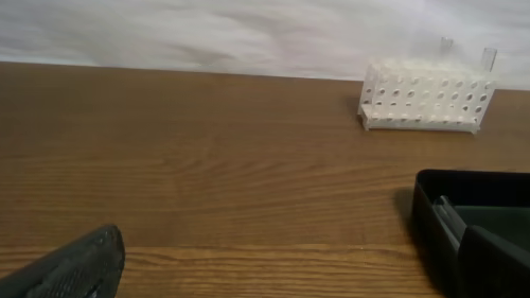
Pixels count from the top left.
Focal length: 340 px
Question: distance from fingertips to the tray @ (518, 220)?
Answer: 0.369 meters.

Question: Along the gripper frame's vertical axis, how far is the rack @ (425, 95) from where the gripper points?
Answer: 0.110 meters down.

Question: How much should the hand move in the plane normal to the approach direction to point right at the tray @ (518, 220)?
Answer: 0.239 meters to the right / 0.183 meters down.

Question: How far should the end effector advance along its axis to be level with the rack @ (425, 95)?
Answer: 0.383 meters.

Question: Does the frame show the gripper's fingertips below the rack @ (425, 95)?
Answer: Yes.

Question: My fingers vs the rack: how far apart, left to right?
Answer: 0.182 meters to the right.

